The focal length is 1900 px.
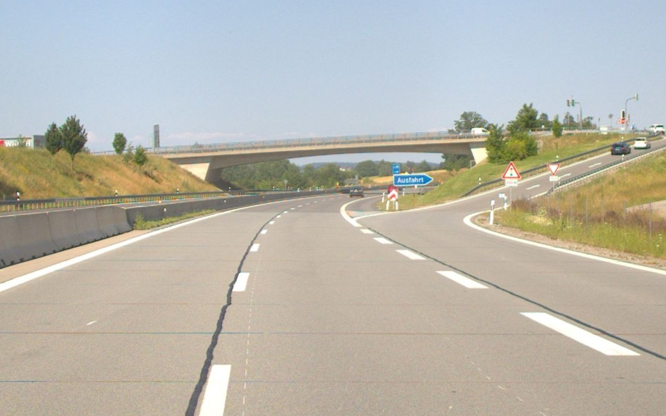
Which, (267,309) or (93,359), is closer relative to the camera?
(93,359)

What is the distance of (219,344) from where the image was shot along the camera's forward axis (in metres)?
18.2

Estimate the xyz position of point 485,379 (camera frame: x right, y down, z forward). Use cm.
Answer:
(121, 136, 1513)

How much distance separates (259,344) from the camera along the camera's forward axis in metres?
18.3

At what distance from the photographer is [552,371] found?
15.9 metres

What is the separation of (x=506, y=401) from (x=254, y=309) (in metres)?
9.99

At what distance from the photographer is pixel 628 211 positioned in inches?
2337

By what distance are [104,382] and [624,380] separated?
4.13m

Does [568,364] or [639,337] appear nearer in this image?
[568,364]

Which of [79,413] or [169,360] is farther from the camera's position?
[169,360]

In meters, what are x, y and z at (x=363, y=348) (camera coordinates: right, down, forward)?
(0.29, 1.31, 17.92)

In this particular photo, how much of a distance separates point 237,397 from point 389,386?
1381 mm

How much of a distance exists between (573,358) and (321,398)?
4070 mm

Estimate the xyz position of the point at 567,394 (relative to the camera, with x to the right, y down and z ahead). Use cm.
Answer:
(174, 137, 1413)

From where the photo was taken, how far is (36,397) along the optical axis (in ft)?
44.4

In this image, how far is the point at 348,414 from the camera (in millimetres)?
12822

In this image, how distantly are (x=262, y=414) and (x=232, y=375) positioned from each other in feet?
8.70

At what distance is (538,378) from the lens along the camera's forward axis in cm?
1523

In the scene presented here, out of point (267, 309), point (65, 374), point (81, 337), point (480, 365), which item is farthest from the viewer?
point (267, 309)

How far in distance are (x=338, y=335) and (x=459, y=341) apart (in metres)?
1.29

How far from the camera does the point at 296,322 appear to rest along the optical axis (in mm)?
21059

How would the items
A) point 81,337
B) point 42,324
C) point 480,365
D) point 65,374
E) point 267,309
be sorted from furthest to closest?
1. point 267,309
2. point 42,324
3. point 81,337
4. point 480,365
5. point 65,374

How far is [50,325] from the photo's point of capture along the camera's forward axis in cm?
2068
